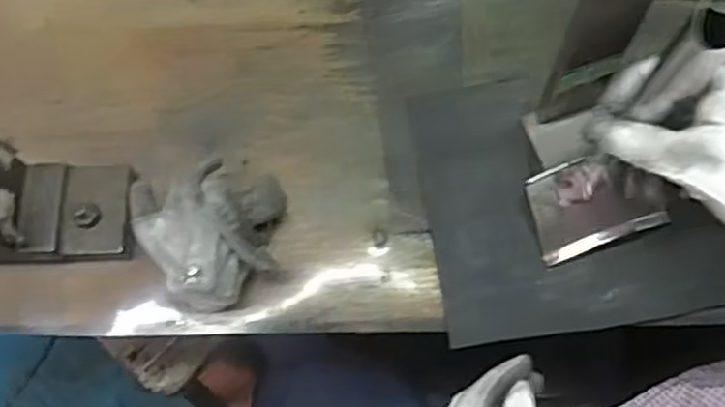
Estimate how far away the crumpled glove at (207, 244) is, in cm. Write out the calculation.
Opposite edges: (130, 209), (286, 209)
Real span ≈ 10.0 cm
Apparent span = 286 − 130 = 156 px
Focal length ≈ 740 px
Distance = focal length × real span ÷ apparent span = 740 × 10.0 ÷ 156 = 47.4 cm
